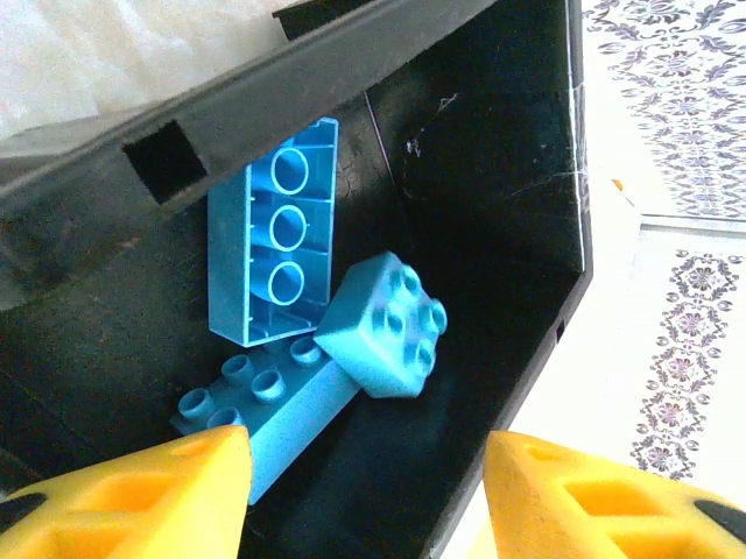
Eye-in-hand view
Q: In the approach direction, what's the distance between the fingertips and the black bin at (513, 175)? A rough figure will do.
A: 9 cm
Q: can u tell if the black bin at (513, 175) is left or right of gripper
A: Right
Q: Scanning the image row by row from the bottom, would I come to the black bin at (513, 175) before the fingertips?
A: No
